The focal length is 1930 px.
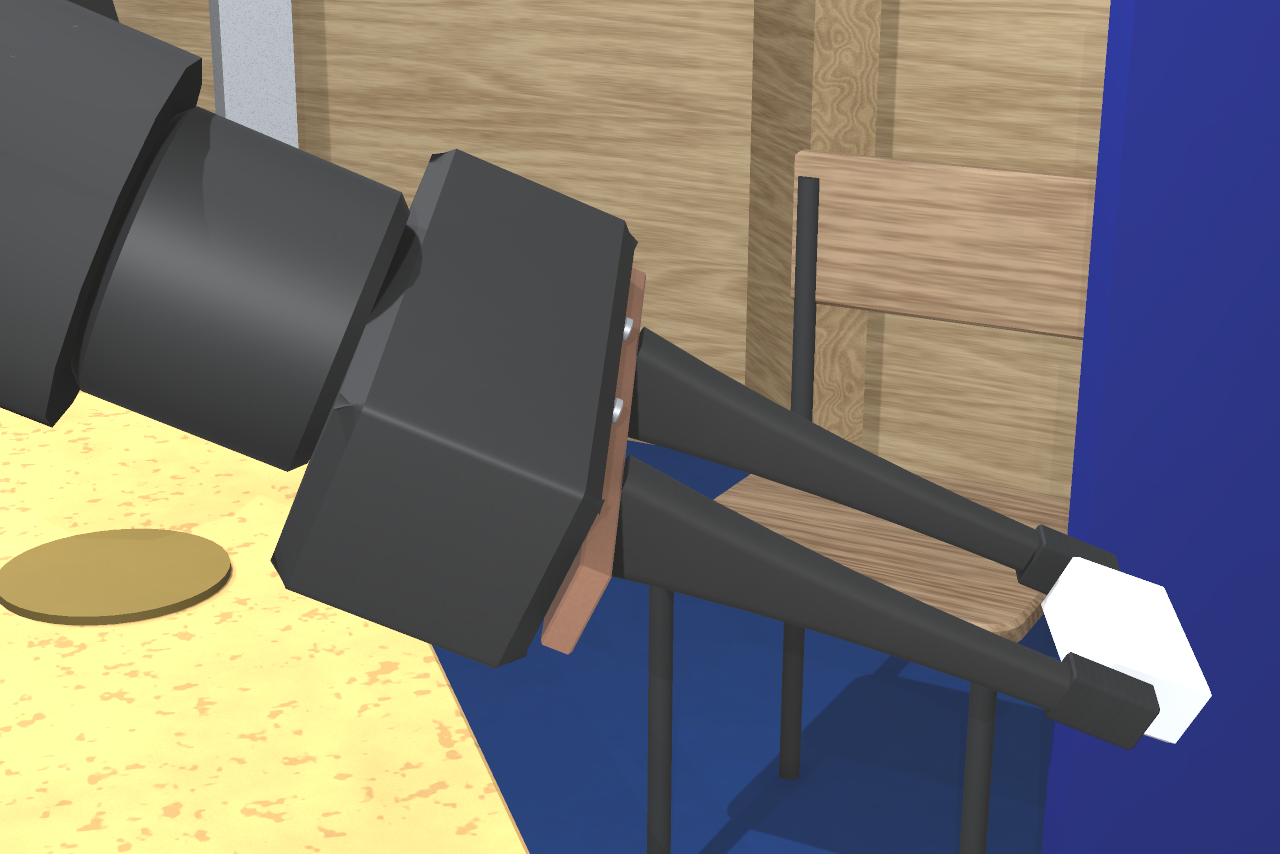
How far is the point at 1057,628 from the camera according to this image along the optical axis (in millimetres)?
415

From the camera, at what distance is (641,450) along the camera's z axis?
3898 mm

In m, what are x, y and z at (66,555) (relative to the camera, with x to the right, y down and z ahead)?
(-0.255, 0.057, 0.858)

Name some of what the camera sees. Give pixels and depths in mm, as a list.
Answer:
- block [1128,638]: 397 mm

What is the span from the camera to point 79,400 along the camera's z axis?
108.8cm

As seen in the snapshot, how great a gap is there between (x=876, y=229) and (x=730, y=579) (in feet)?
6.578

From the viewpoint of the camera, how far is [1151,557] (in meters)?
2.009

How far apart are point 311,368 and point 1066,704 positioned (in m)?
0.162

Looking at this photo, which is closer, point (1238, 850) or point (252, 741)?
point (252, 741)

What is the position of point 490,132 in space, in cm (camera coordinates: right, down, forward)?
(-30.3, -59.7, 391.4)

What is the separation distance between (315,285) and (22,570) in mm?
541

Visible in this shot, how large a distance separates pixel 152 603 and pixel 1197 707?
1.712 feet

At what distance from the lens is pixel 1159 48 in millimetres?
1832

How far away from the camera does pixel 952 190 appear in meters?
2.278

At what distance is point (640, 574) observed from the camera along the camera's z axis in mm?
369

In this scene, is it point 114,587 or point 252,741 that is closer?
point 252,741

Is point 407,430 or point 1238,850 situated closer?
point 407,430

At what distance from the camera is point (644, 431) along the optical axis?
414 mm
